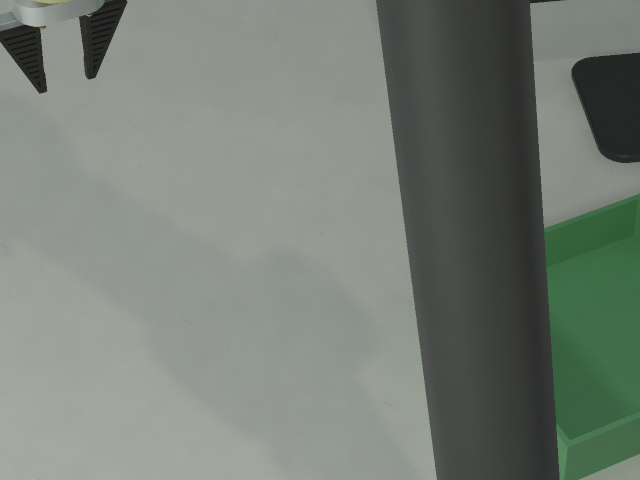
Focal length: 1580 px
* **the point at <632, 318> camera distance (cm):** 141
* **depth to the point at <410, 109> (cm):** 78
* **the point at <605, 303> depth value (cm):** 142
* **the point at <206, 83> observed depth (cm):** 169
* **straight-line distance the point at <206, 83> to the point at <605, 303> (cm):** 52
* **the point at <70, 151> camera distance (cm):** 161
